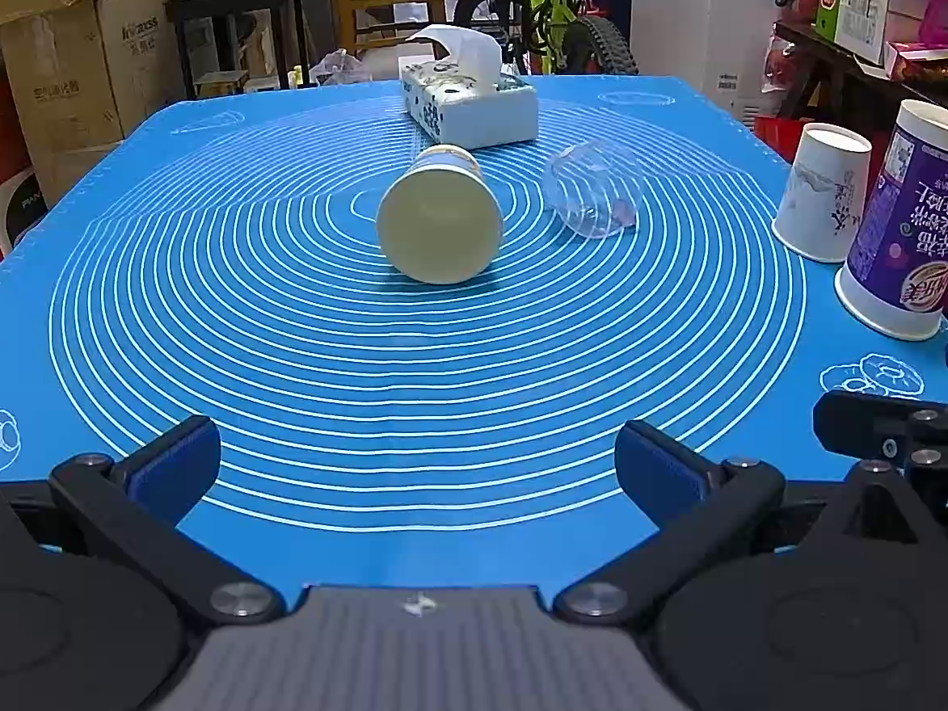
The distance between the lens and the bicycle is 1103mm.
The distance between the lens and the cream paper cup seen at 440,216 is 326mm.
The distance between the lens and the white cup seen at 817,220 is 332mm.
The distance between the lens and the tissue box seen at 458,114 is 489mm.
